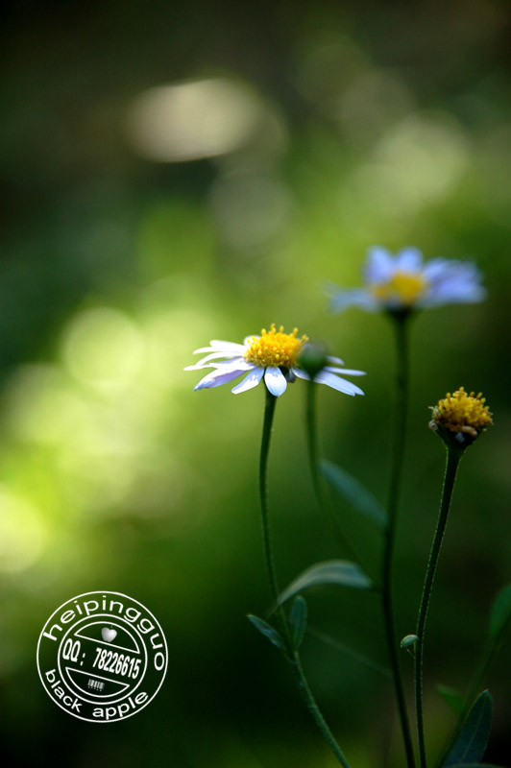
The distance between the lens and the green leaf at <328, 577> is 13.7cm.
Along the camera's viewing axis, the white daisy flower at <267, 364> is 14.2cm out.
